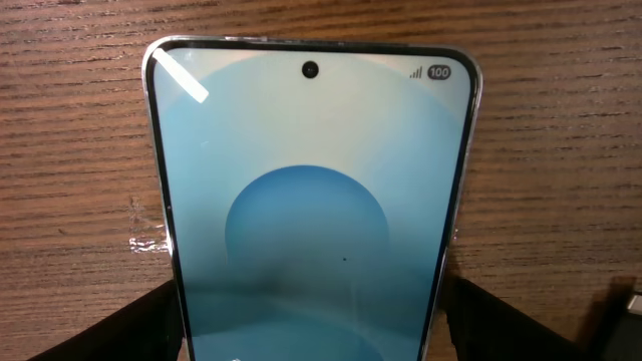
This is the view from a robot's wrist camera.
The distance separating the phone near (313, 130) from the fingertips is 2.0 in.
